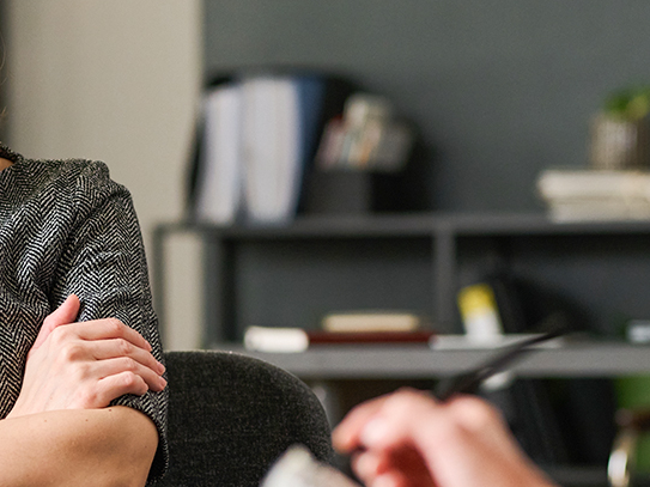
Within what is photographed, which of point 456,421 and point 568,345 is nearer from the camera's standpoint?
point 456,421

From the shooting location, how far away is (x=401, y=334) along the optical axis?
3050mm

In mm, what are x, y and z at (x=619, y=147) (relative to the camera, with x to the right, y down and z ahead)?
(746, -242, 4185)

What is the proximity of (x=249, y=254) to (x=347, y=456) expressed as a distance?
1083 millimetres

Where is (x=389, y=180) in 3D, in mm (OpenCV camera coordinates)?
(171, -167, 4371)

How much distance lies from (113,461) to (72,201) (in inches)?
12.5

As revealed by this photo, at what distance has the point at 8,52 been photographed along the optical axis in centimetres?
520

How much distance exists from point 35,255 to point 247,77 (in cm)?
285

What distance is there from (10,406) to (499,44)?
3.08 metres

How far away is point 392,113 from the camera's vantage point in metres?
4.52

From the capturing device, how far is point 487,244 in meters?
4.45

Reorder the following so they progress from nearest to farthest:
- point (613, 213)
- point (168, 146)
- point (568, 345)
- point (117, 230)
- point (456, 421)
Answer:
point (456, 421) < point (117, 230) < point (568, 345) < point (613, 213) < point (168, 146)

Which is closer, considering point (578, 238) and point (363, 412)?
point (363, 412)

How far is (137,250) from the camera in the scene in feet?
5.44

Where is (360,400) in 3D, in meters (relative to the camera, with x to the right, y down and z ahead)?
(0.08, 0.34, 3.54)

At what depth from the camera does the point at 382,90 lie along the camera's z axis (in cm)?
453

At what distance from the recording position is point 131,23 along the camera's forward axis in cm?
513

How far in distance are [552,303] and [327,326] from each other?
1219 mm

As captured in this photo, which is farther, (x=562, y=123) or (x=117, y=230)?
(x=562, y=123)

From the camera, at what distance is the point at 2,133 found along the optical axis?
506cm

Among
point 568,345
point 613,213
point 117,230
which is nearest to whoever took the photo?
point 117,230

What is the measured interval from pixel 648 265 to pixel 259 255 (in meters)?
1.07

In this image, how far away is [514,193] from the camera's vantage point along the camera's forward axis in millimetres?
4444
